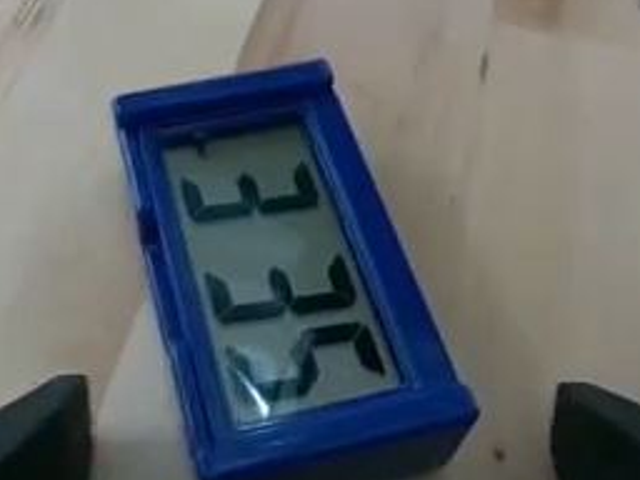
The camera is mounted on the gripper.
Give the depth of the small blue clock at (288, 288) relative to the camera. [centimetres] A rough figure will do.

Roughly 10 centimetres.

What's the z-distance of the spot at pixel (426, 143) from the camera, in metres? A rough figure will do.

Roughly 0.14 metres.

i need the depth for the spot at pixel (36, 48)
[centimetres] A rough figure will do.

Roughly 14 centimetres.

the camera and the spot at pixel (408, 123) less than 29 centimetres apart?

Yes.

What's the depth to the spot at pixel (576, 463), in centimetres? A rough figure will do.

Roughly 10 centimetres.

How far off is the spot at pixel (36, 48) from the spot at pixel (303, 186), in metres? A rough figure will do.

Roughly 0.06 metres.

